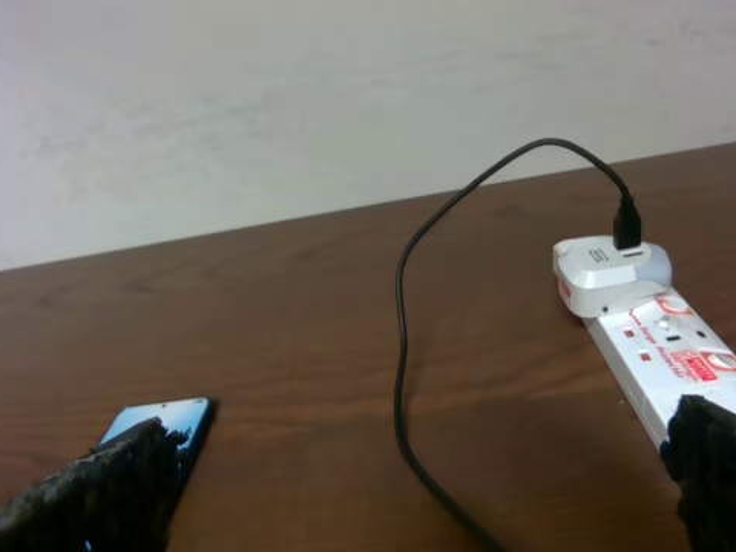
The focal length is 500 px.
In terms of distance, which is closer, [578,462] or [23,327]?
[578,462]

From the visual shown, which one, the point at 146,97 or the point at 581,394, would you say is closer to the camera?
the point at 581,394

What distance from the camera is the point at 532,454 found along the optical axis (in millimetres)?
274

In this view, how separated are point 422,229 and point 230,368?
23.7 centimetres

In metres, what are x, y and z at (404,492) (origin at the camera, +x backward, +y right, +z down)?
(-0.274, 0.020, 0.120)

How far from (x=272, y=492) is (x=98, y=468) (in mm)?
239

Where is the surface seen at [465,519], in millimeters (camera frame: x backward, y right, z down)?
(-251, 50, 124)

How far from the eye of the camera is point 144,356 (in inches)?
17.57

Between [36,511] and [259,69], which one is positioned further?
[259,69]

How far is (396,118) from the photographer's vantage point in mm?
566

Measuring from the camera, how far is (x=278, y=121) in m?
0.572

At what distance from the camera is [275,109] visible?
22.23 inches

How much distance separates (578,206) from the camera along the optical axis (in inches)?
20.08

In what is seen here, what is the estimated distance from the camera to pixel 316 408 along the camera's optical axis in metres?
0.346

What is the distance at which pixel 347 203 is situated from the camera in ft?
2.038

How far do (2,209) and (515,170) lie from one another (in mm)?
634

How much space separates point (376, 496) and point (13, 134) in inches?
23.12
